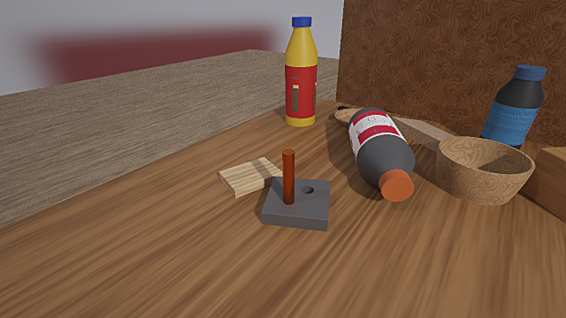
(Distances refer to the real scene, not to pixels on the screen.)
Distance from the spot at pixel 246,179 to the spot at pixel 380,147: 15.2 centimetres
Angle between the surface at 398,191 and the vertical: 0°
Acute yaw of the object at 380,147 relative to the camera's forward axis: 6°
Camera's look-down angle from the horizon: 30°
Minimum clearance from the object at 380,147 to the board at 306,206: 3.5 centimetres
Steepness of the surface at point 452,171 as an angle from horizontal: 84°
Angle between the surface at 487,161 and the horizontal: 80°
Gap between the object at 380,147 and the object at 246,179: 8.7 centimetres
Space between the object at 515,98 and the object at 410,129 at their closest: 0.6 centimetres
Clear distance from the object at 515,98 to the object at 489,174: 6.5 centimetres
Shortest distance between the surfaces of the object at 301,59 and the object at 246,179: 13.5 centimetres
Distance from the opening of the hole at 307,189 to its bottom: 0.8 centimetres
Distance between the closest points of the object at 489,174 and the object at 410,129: 3.5 centimetres
